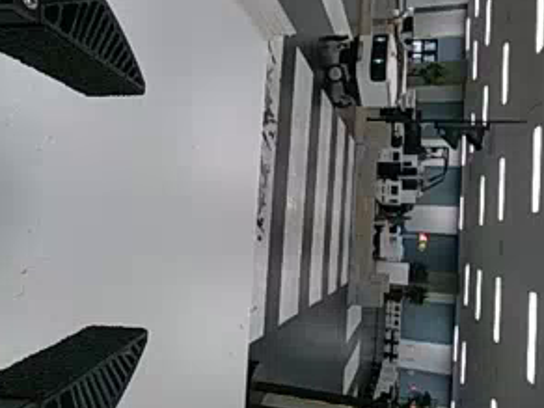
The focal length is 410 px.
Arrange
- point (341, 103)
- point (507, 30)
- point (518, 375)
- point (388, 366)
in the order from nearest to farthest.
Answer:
point (341, 103), point (518, 375), point (507, 30), point (388, 366)

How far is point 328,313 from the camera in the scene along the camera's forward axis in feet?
16.472

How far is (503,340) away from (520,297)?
4.234ft

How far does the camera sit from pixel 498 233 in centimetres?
796.2

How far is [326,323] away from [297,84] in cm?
298.1

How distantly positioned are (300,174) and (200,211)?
309.6cm

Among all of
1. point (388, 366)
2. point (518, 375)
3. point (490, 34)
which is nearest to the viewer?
point (518, 375)

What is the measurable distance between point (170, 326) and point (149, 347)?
3.7 cm

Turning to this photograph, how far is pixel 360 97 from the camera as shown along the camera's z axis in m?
4.585

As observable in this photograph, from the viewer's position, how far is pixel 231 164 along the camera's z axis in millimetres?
546

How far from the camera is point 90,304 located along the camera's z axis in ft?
1.043

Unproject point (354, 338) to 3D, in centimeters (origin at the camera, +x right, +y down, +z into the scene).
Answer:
(155.8, 251.5, 745.9)

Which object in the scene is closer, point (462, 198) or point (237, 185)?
point (237, 185)

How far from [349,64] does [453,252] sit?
1067.8cm

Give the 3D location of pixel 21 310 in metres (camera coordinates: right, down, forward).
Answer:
(-0.160, 0.068, 0.265)

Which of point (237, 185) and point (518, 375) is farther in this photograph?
point (518, 375)

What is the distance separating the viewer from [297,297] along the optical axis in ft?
11.857

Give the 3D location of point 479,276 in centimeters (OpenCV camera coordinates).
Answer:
(510.2, 178.7, 959.9)

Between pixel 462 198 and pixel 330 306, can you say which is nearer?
pixel 330 306

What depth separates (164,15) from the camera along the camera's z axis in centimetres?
39.5

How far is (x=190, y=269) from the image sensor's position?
45.5 centimetres

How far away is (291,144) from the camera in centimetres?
327.0

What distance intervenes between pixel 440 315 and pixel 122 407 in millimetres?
14803
